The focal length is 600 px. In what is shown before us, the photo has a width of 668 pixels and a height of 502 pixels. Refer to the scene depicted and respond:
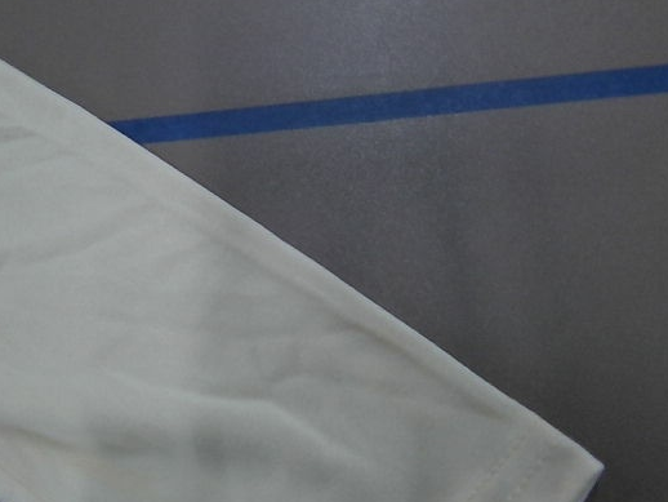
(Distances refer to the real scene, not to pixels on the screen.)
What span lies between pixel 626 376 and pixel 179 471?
13.1 cm

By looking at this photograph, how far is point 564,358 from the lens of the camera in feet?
0.573

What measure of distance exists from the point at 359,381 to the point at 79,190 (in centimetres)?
11.5

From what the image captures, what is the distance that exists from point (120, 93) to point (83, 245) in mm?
58

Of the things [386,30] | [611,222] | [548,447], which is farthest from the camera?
[386,30]

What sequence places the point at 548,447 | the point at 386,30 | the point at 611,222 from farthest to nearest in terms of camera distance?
the point at 386,30 → the point at 611,222 → the point at 548,447

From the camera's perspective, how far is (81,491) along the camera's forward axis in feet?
0.569

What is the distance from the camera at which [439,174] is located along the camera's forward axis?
19.4 centimetres

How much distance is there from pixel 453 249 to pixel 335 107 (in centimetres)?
6.3

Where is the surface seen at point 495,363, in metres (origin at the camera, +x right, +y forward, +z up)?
(0.047, 0.176, -0.033)

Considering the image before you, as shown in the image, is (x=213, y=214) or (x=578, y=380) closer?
(x=578, y=380)

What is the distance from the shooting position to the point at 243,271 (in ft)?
0.619

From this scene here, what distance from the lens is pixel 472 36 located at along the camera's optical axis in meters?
0.207

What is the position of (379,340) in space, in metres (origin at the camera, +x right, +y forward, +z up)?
(0.014, 0.179, -0.027)

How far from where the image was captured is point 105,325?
0.615ft

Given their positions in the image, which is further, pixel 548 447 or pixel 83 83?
pixel 83 83

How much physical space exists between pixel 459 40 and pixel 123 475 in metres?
0.177

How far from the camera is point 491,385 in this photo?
6.84 inches

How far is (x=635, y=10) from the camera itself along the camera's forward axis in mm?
205

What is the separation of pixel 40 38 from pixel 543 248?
19.7cm

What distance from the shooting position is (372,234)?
7.48 inches

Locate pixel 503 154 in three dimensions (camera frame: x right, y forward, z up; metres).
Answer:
(0.054, 0.194, 0.031)

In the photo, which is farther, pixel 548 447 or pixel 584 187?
pixel 584 187
